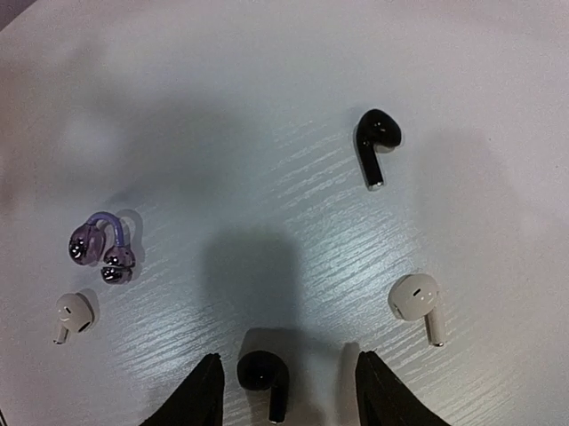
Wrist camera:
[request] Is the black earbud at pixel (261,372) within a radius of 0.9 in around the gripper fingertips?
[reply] yes
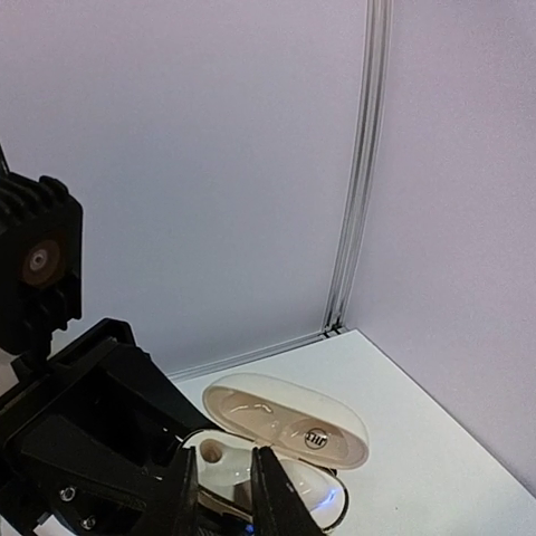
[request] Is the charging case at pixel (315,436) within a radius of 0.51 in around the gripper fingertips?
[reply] no
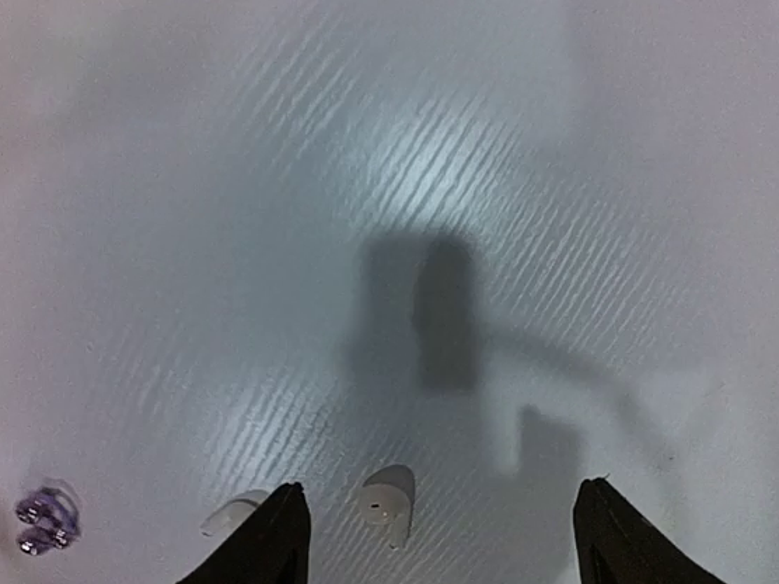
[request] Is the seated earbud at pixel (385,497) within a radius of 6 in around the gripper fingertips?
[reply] yes
